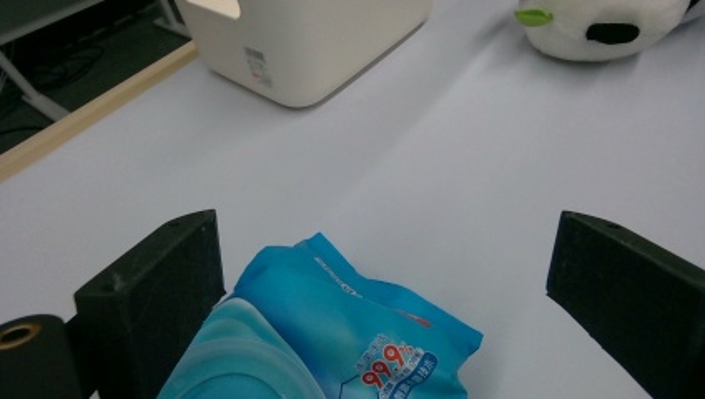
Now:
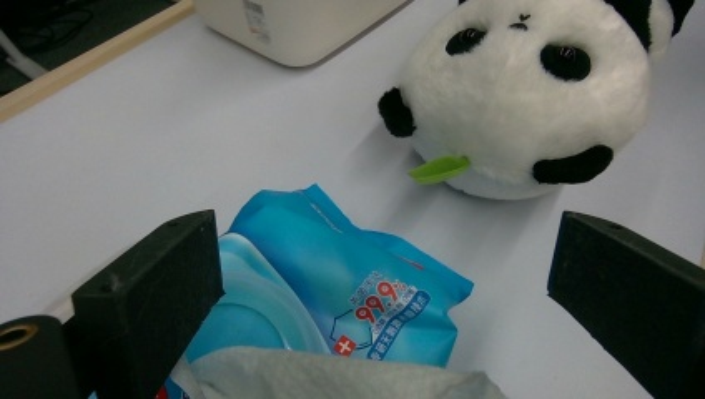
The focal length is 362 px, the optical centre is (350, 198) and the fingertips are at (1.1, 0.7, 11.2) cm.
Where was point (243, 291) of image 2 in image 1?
[248, 359]
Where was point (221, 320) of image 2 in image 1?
[226, 389]
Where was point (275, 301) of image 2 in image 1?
[281, 370]
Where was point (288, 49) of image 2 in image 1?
[291, 90]
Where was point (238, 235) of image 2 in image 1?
[242, 299]
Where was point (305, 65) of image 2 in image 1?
[308, 105]
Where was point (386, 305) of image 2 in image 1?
[393, 369]
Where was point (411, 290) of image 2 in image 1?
[418, 352]
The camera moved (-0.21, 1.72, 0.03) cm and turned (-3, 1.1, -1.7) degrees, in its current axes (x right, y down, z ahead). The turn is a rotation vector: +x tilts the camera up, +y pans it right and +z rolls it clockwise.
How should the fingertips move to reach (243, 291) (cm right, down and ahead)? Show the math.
In image 1: (248, 359)
Lens distortion: small
With the camera's turn undone = (248, 359) rotated by (3, -1.1, 1.7) degrees = (238, 335)
Disparity in y = 335 - 291 = 44 px
Pixels from centre = 335 - 198 = 137 px
Depth = (focal length * move down - pixels from centre * move ahead) / disparity = (362 * 1.72 - 137 * 0.03) / 44 = (622.64 - 4.11) / 44 = 618.53 / 44 = 14.1 cm
Right of the camera = (x - centre x) * depth / focal length = (243 - 350) * 14.1 / 362 = -4.2 cm
Down from the camera = (y - centre y) * depth / focal length = (291 - 198) * 14.1 / 362 = 3.6 cm
Offset = (right, down, depth) - fingertips = (-4.2, 3.6, 14.1) - (1.1, 0.7, 11.2) = (-5.3, 2.9, 2.9) cm
Between the fingers? no
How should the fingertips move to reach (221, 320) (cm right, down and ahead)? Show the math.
In image 1: (226, 389)
Lens distortion: small
With the camera's turn undone = (226, 389) rotated by (3, -1.1, 1.7) degrees = (216, 363)
Disparity in y = 363 - 320 = 43 px
Pixels from centre = 363 - 198 = 165 px
Depth = (focal length * move down - pixels from centre * move ahead) / disparity = (362 * 1.72 - 165 * 0.03) / 43 = (622.64 - 4.95) / 43 = 617.69 / 43 = 14.4 cm
Right of the camera = (x - centre x) * depth / focal length = (221 - 350) * 14.4 / 362 = -5.1 cm
Down from the camera = (y - centre y) * depth / focal length = (320 - 198) * 14.4 / 362 = 4.9 cm
Offset = (right, down, depth) - fingertips = (-5.1, 4.9, 14.4) - (1.1, 0.7, 11.2) = (-6.2, 4.2, 3.2) cm
Between the fingers? no
